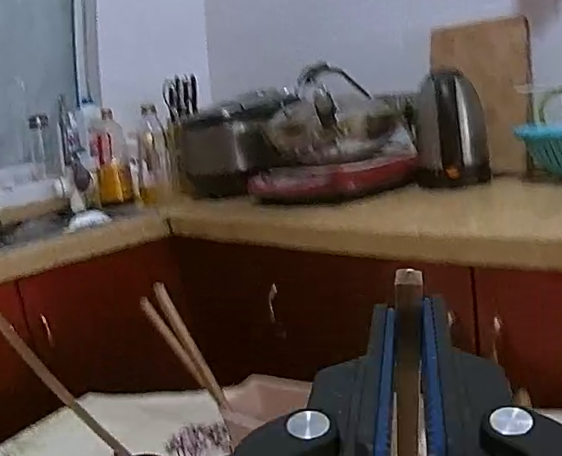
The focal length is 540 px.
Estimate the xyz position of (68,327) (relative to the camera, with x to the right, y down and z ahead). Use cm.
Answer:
(-43.9, 20.2, 101.0)

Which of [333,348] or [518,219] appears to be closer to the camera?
[518,219]

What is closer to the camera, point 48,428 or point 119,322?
point 48,428

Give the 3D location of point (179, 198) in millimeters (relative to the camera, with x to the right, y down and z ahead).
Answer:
(-265, -71, 1359)

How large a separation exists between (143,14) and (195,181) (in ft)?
2.49

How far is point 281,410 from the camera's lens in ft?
1.39

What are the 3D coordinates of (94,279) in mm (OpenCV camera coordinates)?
(-391, 109, 1054)

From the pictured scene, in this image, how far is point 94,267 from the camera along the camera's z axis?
1055mm

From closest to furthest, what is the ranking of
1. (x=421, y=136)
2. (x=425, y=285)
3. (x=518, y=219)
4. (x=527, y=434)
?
(x=527, y=434)
(x=518, y=219)
(x=425, y=285)
(x=421, y=136)

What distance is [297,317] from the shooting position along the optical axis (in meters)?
0.93

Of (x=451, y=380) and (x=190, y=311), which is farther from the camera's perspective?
(x=190, y=311)

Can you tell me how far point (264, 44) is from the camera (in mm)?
1652

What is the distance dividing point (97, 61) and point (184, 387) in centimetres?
104.5

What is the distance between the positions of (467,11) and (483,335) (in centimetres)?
82.1

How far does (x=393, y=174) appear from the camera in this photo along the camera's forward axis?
104.2cm

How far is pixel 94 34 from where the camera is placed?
1.60 m

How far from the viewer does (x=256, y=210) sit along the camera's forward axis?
1.06 m

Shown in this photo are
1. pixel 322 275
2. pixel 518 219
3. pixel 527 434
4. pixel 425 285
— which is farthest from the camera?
pixel 322 275

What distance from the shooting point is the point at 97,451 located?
1.982 feet

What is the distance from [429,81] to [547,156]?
27.1 centimetres

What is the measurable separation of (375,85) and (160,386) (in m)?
0.93

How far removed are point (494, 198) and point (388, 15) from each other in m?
0.70

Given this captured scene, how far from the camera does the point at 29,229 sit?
1.22 metres
